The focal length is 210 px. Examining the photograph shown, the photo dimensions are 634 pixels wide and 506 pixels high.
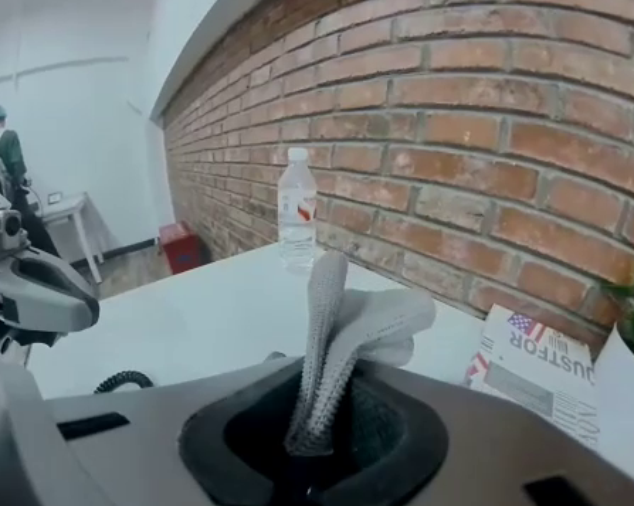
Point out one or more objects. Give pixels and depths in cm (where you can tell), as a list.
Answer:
- folded newspaper (542, 374)
- gray knit cloth (346, 313): 10.4 cm

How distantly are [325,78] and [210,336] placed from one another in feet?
1.70

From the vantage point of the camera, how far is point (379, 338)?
90mm

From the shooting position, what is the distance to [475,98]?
0.709ft

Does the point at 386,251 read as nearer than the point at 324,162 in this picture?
Yes

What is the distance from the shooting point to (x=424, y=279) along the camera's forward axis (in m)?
0.35

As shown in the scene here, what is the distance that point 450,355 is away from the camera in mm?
241

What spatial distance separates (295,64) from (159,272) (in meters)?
2.11

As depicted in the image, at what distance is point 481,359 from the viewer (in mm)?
190

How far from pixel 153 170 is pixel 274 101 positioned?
7.534ft

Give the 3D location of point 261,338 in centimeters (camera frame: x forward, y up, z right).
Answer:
(27.2, -11.4, -7.4)

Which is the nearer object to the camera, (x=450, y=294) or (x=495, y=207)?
(x=495, y=207)

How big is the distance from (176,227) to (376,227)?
4.616 feet

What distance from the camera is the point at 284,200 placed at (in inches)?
13.95

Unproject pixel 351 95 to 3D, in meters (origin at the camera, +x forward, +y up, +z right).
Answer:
(0.350, 0.300, 0.064)

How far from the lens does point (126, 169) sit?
70.34 inches

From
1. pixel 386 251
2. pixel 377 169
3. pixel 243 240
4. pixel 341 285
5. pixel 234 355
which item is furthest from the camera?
pixel 243 240

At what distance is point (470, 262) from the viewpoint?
291 millimetres
